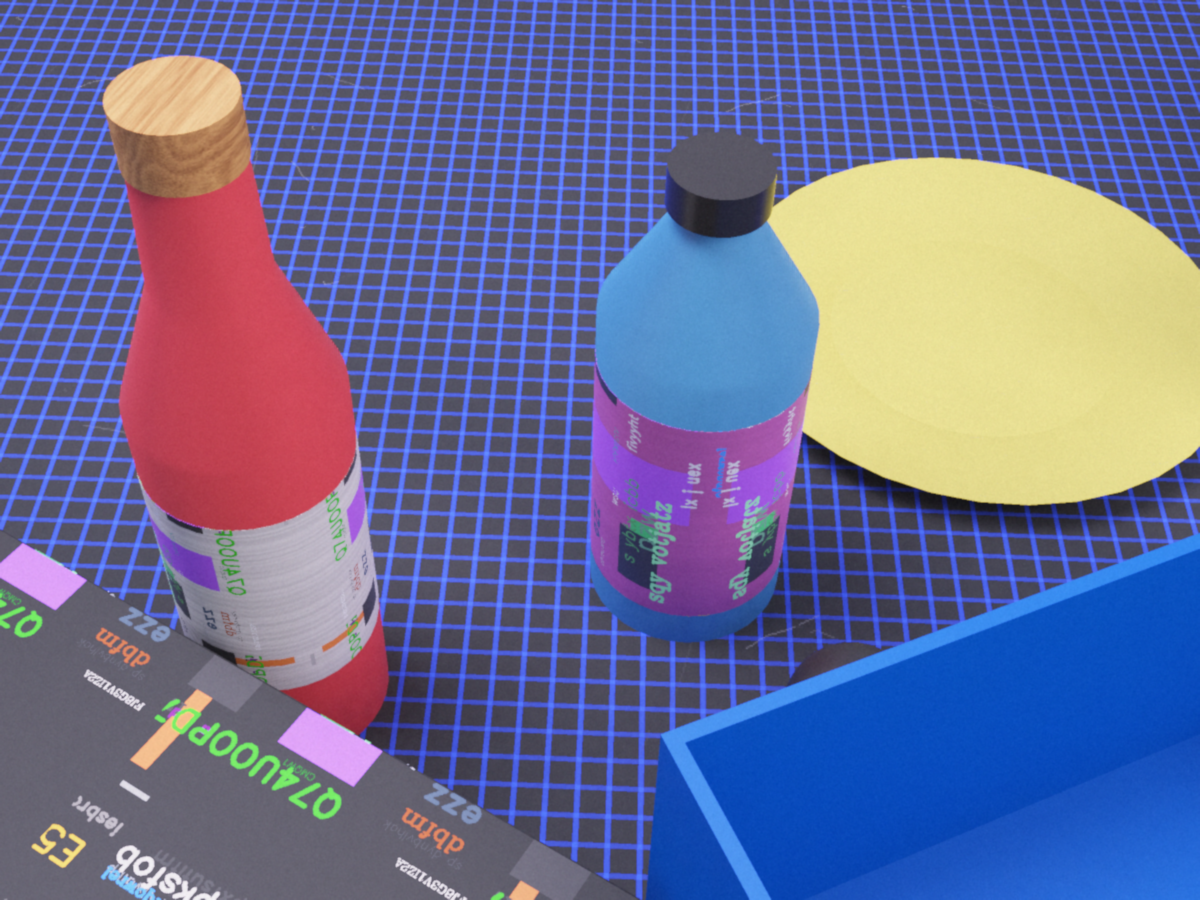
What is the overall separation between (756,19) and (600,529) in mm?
371

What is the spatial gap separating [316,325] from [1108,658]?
235 mm

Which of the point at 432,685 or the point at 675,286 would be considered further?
the point at 432,685

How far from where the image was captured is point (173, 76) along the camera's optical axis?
357 mm

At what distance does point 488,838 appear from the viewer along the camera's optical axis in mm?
416

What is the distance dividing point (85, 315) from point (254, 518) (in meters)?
0.26

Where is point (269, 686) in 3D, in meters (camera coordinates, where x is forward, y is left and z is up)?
(0.446, 0.093, -0.067)

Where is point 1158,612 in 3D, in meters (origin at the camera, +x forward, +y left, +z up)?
(0.432, -0.152, -0.044)

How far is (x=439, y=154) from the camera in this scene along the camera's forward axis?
71.5 cm

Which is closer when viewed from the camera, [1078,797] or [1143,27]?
[1078,797]

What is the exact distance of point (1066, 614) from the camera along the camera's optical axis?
409 millimetres

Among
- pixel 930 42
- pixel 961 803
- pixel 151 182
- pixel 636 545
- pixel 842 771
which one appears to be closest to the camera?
pixel 151 182

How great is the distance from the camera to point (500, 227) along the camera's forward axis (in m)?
0.68

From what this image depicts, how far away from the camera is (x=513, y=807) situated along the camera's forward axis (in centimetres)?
49.4

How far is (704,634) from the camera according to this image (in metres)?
0.54

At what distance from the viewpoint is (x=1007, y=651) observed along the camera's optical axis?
410mm

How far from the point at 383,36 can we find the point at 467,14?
4.5 centimetres
